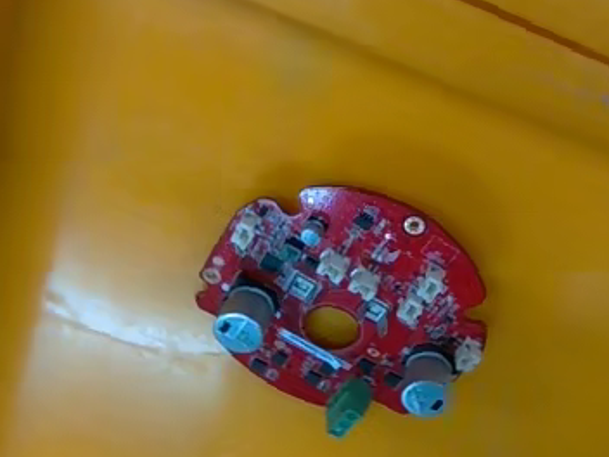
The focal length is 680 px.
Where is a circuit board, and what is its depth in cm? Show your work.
Pixel: (402, 281)
Opposite edges: (204, 282), (466, 309)
Span in the image = √((466 - 204)² + (309 - 282)²) = 263 px
Physical span ≈ 8.5 cm
Distance from the camera = focal length · physical span / span in the image = 680 · 8.5 / 263 = 22.0 cm
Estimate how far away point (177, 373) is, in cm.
24.6
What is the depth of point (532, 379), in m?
0.245
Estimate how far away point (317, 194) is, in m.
0.200
